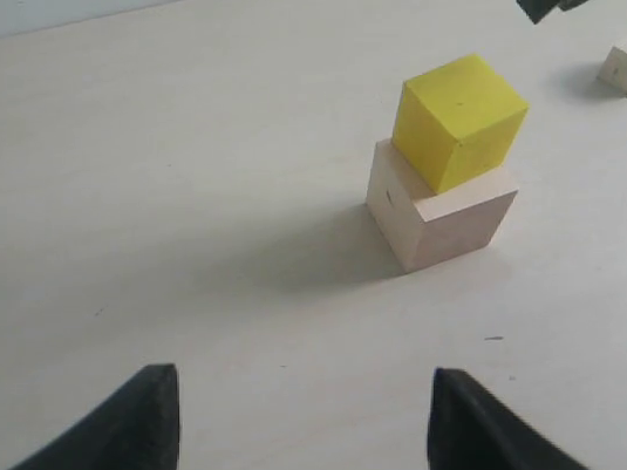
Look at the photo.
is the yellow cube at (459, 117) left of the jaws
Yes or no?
no
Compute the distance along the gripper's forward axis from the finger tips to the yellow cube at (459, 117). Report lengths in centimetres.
~28.2 centimetres
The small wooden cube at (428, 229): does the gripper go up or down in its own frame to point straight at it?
down
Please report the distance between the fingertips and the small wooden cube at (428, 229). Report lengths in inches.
~12.4 inches
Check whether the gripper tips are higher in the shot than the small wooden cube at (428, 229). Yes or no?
no
